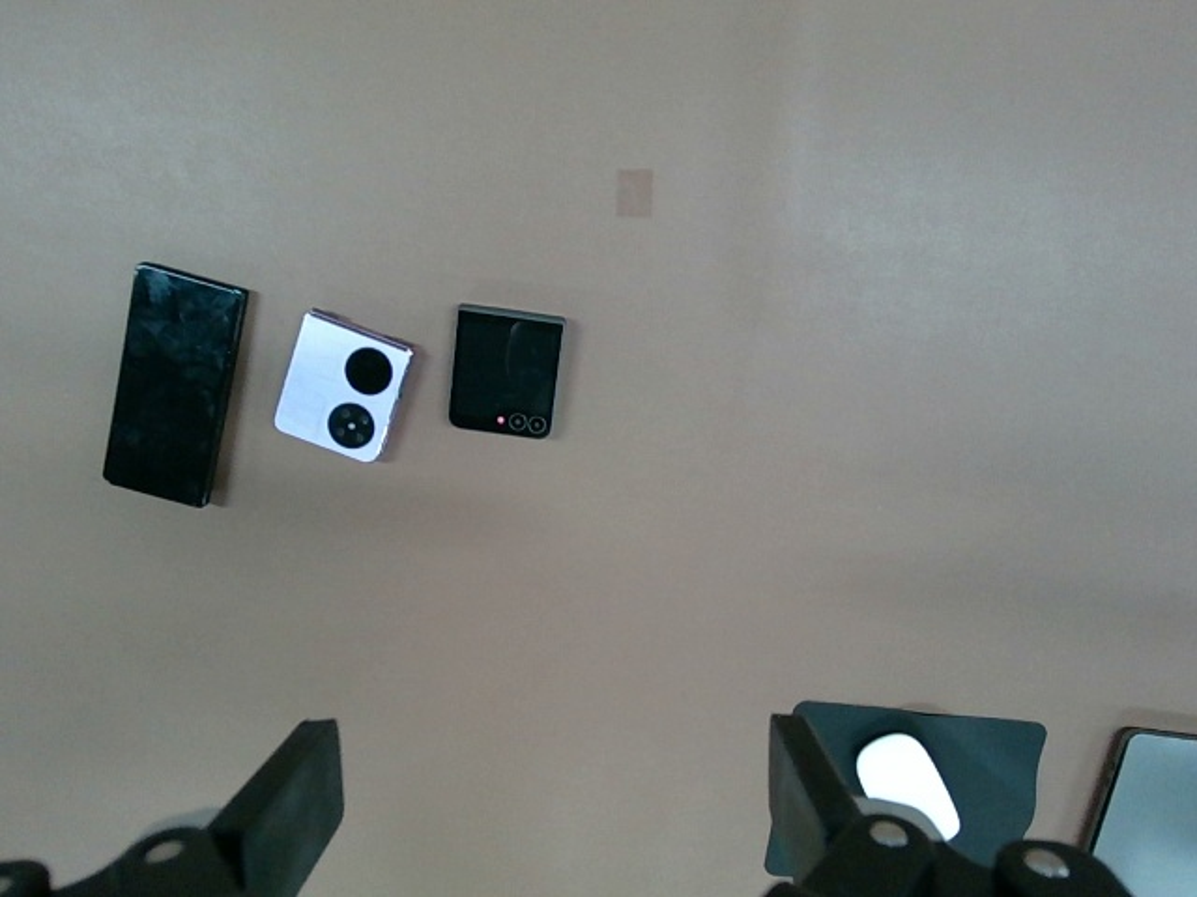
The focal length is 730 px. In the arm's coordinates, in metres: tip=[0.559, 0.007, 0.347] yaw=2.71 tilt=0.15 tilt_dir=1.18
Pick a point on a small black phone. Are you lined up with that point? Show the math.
Small black phone: pixel (184, 316)
Going straight down, the gripper lands at: (585, 426)
Gap right in the image ~ -0.265 m
Gap up in the image ~ 0.081 m
Image right, in the arm's axes = (cos(yaw), sin(yaw)) = (cos(2.71), sin(2.71)) = (-0.908, 0.418)
Image up, in the arm's axes = (-sin(yaw), cos(yaw)) = (-0.418, -0.908)
Move = gap right * image right + gap up * image up = -0.265 * (-0.908, 0.418) + 0.081 * (-0.418, -0.908) = (0.207, -0.184) m
Goal = tip + move = (0.559, 0.007) + (0.207, -0.184) = (0.766, -0.177) m
Length of the move = sqrt(0.207**2 + (-0.184)**2) = 0.277 m
Lined up (within 0.02 m)? 0.277 >= 0.02, so no
